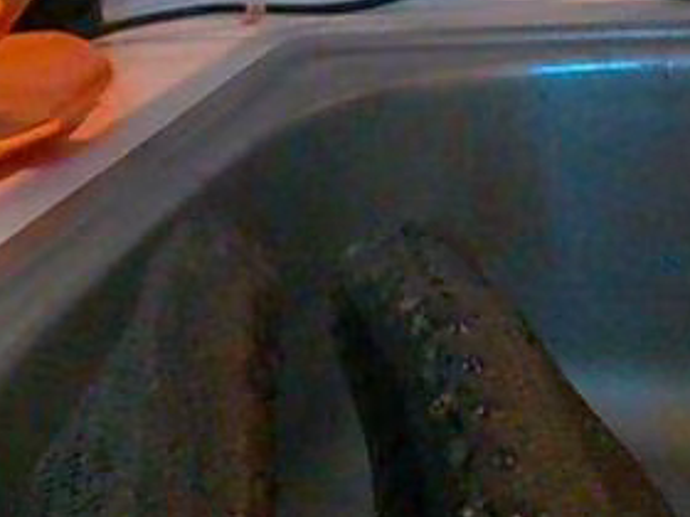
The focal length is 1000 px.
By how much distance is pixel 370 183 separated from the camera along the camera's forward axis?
0.401 meters

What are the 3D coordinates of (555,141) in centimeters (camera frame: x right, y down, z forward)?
(8.6, -4.9, 41.2)

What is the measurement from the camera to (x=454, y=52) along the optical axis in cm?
42.3

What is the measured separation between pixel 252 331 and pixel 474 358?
1.8 cm

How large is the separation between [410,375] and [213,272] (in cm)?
2.1

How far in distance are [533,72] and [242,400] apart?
357 millimetres

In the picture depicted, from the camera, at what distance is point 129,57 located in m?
0.472

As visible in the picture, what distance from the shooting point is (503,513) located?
65 mm

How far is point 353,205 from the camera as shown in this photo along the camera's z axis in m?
0.397

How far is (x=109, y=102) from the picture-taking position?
41.8 centimetres

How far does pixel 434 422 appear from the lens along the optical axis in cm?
7.2

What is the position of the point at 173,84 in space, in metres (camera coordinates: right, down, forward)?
(-0.077, -0.078, 0.431)

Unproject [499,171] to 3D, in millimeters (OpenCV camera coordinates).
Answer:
(63, -37, 417)

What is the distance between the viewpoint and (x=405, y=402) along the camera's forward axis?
0.076 metres

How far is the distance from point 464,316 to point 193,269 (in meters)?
0.024

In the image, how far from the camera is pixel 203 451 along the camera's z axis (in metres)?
0.066
